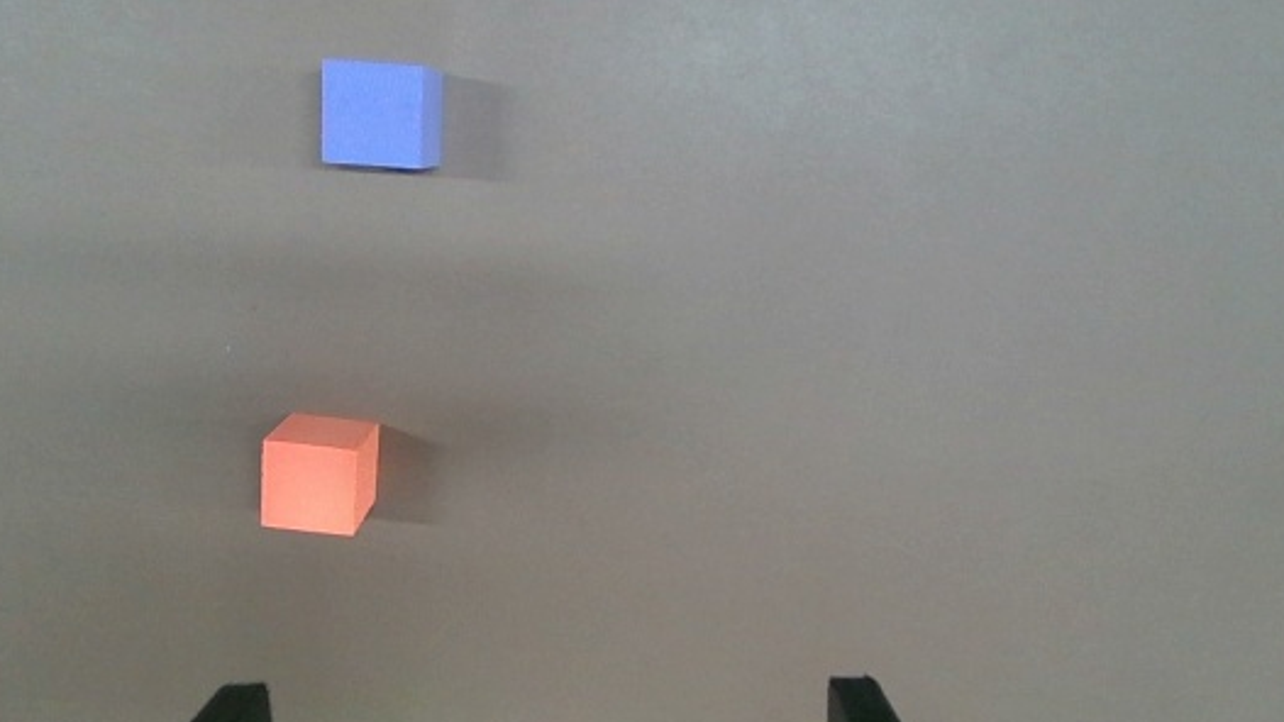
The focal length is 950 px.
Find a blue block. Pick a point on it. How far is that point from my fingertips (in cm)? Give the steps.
Where the fingertips would meet: at (551, 696), depth ~ 16.4 cm
Blue block: at (382, 110), depth ~ 55.7 cm
Forward = object depth - fingertip depth = 55.7 - 16.4 = 39.3 cm
Right of the fingertips ~ -12.6 cm
Down from the fingertips ~ -20.3 cm
Total distance = sqrt(forward**2 + right**2 + down**2) = sqrt(39.3**2 + (-12.6)**2 + (-20.3)**2) = 46.0 cm
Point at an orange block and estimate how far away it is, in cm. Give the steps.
Pixel: (318, 459)
Opposite edges: (312, 529), (324, 418)
Span in the image = sqrt((324 - 312)**2 + (529 - 418)**2) = 112 px
Actual span ~ 7.6 cm
Distance from the camera = focal length * actual span / span in the image = 950 * 7.6 / 112 = 64.5 cm
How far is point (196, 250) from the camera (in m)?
0.640
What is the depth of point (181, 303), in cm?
65.0
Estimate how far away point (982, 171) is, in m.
0.612
